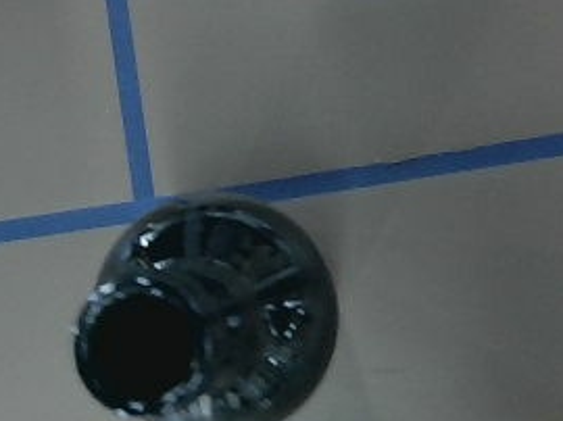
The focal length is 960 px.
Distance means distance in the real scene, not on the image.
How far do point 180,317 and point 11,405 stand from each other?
27.9 cm

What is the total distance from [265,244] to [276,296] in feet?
0.055

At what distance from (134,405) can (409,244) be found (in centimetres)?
25.8

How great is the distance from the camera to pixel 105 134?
0.438m

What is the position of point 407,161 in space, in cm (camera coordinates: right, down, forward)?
(5.6, -2.2, 42.9)

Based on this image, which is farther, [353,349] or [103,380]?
[353,349]

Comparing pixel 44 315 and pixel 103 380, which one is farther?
pixel 44 315

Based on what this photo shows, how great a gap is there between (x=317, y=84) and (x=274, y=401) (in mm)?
202

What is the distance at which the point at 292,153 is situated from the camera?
43.2 centimetres

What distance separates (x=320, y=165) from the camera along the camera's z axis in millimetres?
431

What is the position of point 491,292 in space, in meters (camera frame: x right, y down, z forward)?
(0.091, 0.036, 0.422)

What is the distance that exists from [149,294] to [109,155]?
26.3cm

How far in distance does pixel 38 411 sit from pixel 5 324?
42mm

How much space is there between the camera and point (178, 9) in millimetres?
440

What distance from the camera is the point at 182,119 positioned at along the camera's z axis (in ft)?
1.431

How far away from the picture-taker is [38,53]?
0.442 meters

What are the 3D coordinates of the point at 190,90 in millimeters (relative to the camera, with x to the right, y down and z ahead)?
(-41, -54, 437)

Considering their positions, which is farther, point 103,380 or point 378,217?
point 378,217

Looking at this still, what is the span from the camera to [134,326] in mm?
183

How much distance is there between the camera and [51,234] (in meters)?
0.436

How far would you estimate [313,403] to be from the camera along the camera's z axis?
42.4 centimetres
